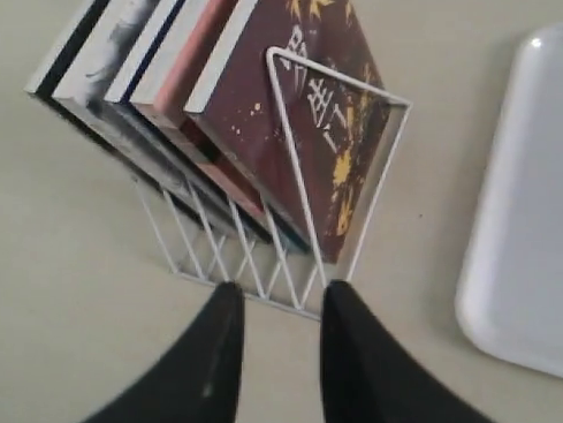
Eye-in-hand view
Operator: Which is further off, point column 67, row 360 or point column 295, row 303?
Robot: point column 67, row 360
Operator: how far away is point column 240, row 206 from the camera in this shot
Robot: 398 mm
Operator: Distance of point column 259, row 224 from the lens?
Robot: 432 mm
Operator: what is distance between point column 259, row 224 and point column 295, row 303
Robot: 65 mm
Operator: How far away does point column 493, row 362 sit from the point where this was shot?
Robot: 355 mm
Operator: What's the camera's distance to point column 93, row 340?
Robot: 503 mm
